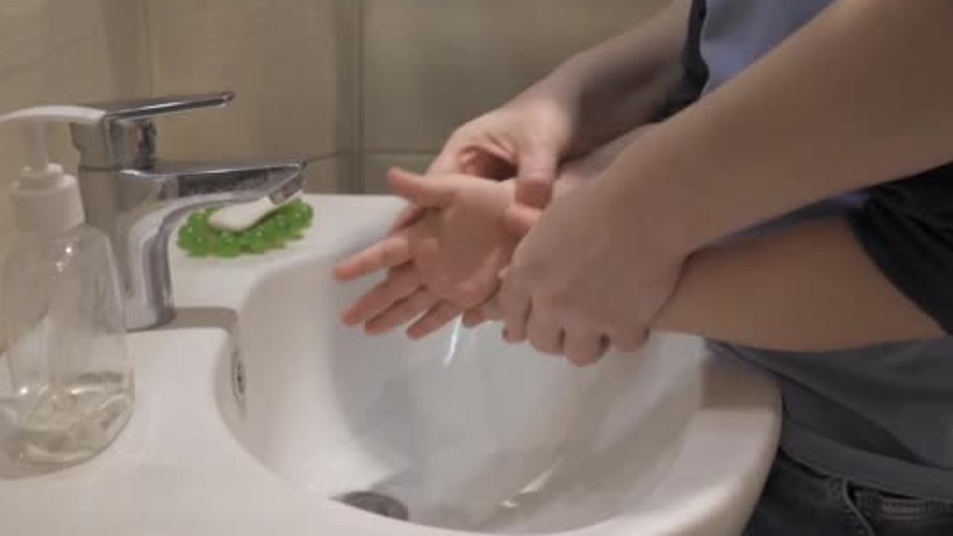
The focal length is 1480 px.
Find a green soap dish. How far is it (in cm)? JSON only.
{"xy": [249, 238], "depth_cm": 99.9}
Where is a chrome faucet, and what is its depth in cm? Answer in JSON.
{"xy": [157, 193], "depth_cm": 84.5}
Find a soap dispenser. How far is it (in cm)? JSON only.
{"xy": [60, 315], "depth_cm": 79.7}
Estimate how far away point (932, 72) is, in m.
0.642
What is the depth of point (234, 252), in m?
0.991
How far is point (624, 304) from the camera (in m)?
0.789
